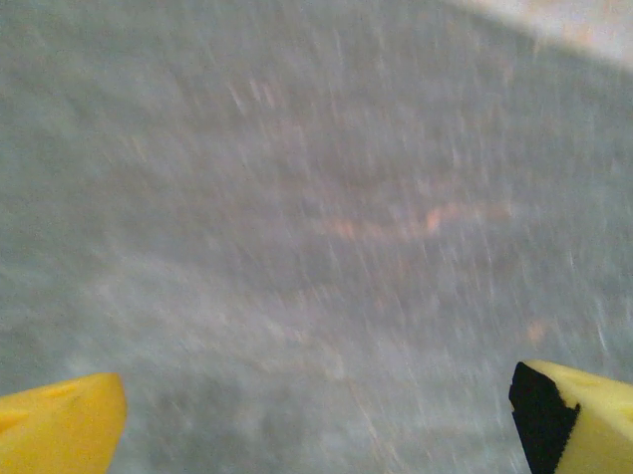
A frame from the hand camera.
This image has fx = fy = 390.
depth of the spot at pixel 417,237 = 30 centimeters
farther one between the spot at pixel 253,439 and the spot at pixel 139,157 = the spot at pixel 139,157
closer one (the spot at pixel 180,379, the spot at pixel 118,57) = the spot at pixel 180,379
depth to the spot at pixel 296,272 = 27 centimeters
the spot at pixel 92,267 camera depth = 24 centimeters
